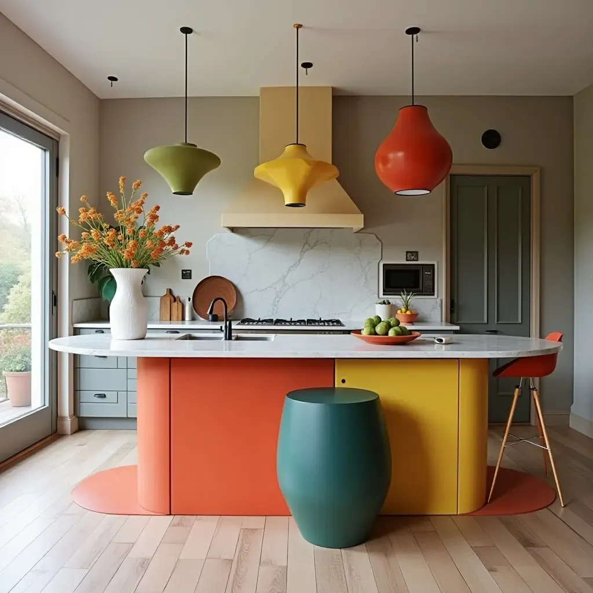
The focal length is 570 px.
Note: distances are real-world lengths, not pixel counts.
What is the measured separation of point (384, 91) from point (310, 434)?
3290mm

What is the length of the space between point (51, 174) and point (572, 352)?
431 cm

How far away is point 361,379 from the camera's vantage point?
8.98 feet

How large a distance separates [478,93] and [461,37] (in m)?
1.14

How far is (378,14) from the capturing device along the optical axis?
11.0 feet

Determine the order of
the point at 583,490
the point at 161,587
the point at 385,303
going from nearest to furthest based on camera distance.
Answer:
1. the point at 161,587
2. the point at 583,490
3. the point at 385,303

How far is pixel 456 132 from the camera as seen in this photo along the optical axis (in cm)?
478

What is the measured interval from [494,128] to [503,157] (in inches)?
9.8

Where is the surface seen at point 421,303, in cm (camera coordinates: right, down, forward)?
(104, 6, 479)

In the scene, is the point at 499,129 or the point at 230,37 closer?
the point at 230,37

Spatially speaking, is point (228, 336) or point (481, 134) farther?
point (481, 134)

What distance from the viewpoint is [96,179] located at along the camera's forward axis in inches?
191

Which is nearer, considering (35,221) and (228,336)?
(228,336)

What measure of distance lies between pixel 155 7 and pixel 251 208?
152 centimetres

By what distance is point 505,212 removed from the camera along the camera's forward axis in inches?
189

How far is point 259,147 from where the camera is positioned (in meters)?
4.78

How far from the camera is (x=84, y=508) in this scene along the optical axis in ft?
9.24

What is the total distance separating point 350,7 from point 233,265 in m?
2.27

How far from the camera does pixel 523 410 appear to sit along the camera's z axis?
4.80 metres

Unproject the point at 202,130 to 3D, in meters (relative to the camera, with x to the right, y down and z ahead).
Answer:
(-0.79, -1.40, 4.84)

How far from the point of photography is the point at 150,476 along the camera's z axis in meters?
2.76

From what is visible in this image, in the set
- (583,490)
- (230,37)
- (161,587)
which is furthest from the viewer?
(230,37)

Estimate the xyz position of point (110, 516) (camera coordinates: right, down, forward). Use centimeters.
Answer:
(-88, 104, 272)
